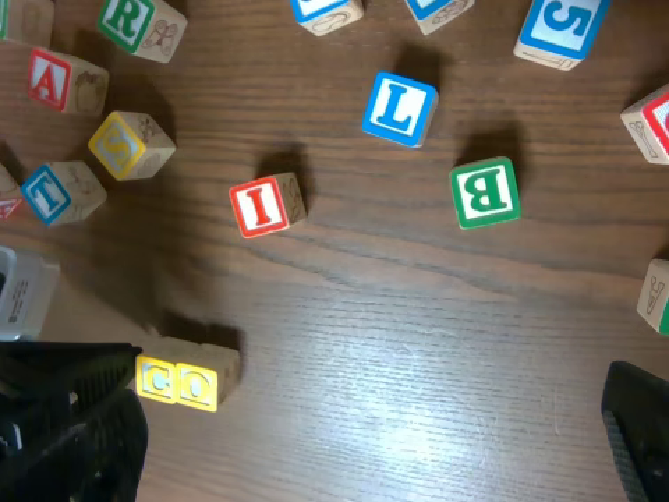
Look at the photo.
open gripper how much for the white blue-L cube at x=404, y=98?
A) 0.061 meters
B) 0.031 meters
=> B
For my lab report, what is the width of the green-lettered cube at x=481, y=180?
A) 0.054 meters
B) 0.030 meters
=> B
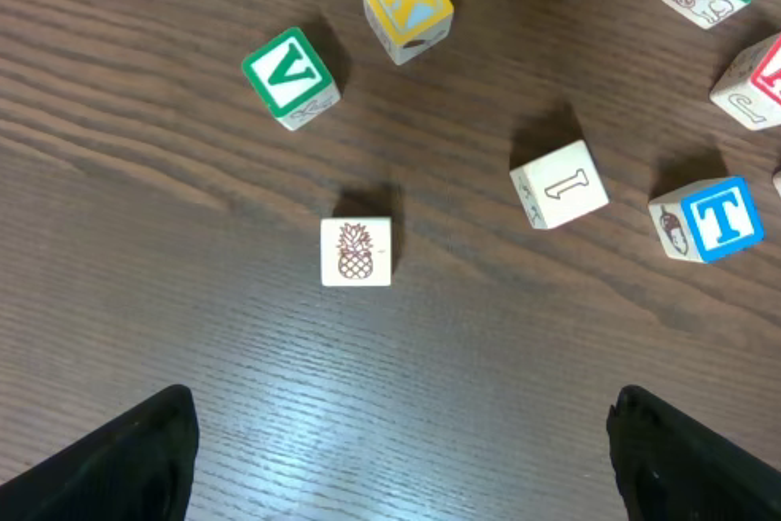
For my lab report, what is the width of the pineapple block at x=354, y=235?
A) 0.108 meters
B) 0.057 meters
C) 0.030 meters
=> C
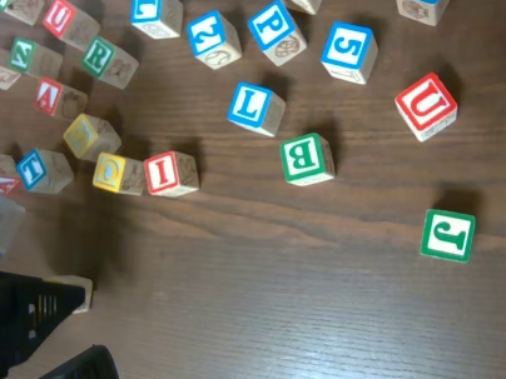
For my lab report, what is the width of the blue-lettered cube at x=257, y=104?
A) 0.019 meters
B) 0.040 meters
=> B
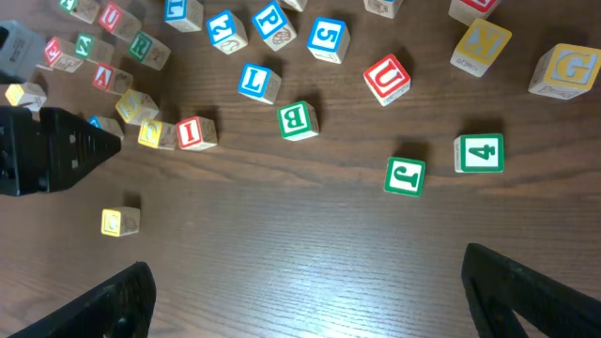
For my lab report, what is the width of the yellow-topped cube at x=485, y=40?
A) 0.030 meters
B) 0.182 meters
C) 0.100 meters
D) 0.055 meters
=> A
